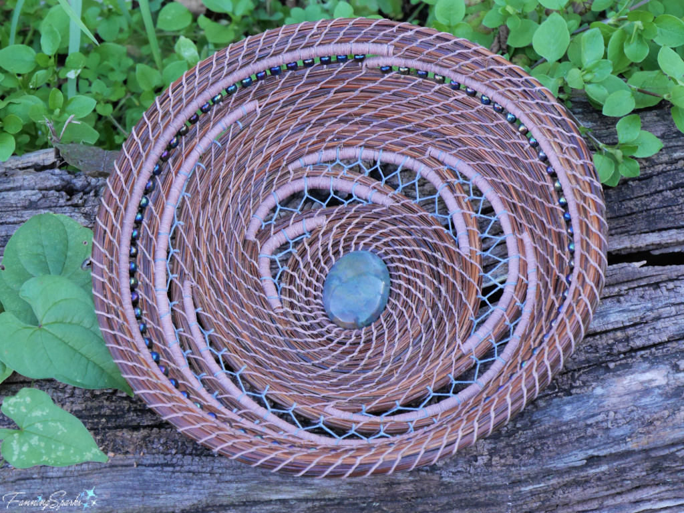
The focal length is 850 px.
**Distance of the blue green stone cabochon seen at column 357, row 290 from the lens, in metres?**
It's 0.378 m away.

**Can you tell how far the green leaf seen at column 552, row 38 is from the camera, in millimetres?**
Estimated at 377 mm.

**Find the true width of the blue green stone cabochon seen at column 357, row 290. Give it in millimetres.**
29 mm

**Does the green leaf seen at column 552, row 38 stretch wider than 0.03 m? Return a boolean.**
false

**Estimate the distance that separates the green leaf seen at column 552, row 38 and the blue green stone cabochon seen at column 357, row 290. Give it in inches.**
Roughly 5.5 in.

